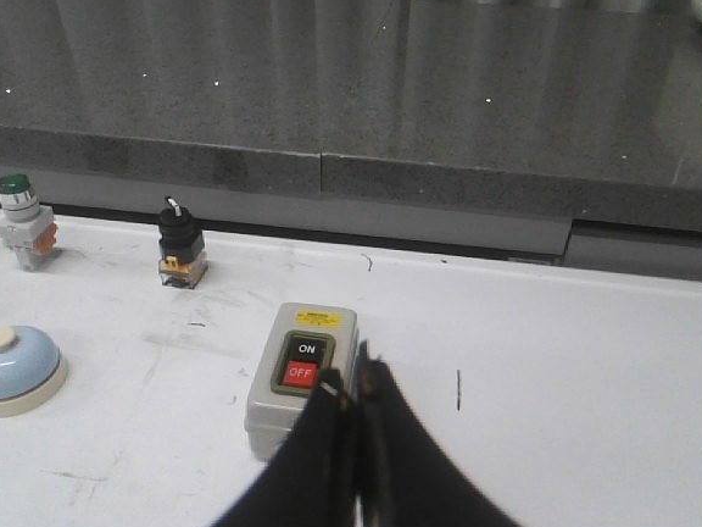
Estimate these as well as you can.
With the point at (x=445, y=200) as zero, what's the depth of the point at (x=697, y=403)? That's about -3.8 in.
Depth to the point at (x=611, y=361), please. It's roughly 18.0 in from the lens.
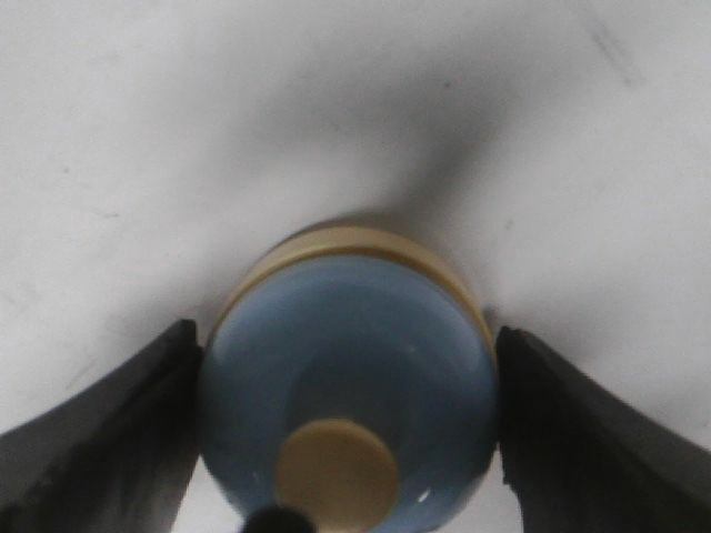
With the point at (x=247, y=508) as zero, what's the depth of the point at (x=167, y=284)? That's about 1.5 in.
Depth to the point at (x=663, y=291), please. It's roughly 5.0 in from the lens.
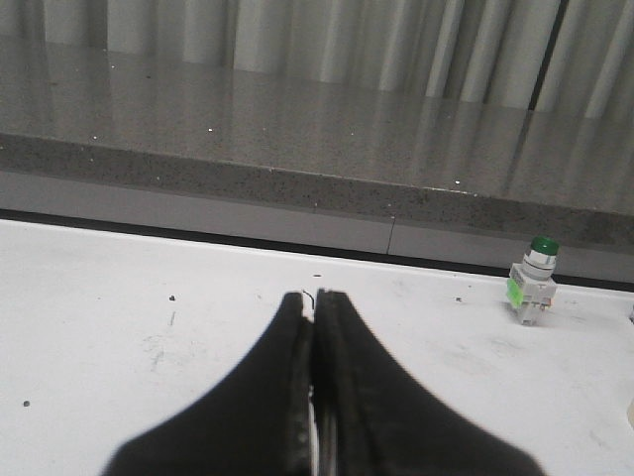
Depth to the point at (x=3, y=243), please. It's roughly 18.7 in from the lens.
